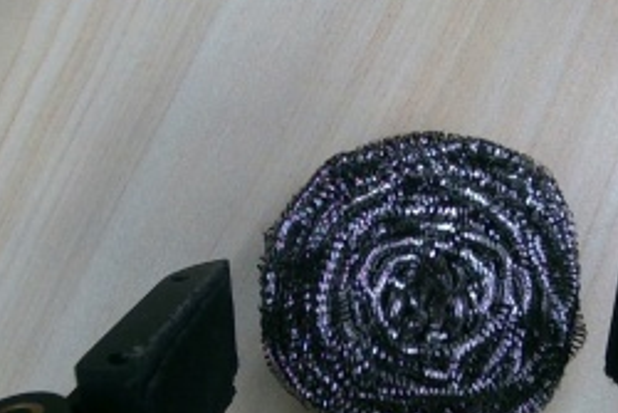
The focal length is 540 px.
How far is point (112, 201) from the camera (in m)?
0.127
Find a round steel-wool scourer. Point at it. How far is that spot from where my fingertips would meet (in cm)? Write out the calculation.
Where the fingertips would meet: at (421, 295), depth ≈ 11.4 cm
Round steel-wool scourer: at (421, 263), depth ≈ 8.8 cm
Ahead = object depth - fingertip depth = 8.8 - 11.4 = -2.6 cm
Right of the fingertips ≈ -0.2 cm
Down from the fingertips ≈ -0.7 cm
Total distance = √(ahead² + right² + down²) = √((-2.6)² + (-0.2)² + (-0.7)²) = 2.7 cm
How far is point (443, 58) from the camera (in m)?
0.131
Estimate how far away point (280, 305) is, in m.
0.092
